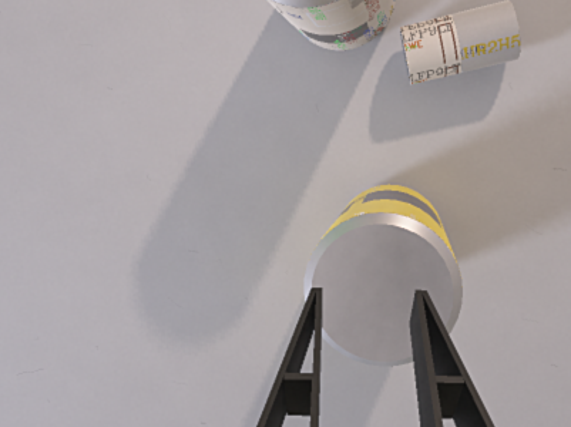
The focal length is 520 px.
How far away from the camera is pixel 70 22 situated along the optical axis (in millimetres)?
356

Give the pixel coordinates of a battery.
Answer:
(462,41)

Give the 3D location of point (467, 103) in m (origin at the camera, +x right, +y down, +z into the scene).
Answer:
(0.111, -0.067, 0.307)

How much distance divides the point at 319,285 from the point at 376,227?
0.03m

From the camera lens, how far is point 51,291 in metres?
0.39

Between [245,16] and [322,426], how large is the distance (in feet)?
0.90

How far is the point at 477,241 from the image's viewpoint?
1.044ft

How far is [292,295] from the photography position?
0.35 metres

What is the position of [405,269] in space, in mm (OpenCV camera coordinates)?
(49, 23, 209)

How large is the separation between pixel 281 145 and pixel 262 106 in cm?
2.8

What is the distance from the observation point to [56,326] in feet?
1.30

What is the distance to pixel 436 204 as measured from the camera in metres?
0.32

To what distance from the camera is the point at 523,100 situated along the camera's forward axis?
0.30m

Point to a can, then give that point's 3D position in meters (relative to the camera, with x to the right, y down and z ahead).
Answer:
(382, 273), at (0.040, 0.025, 0.211)

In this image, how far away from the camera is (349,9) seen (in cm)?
22.3
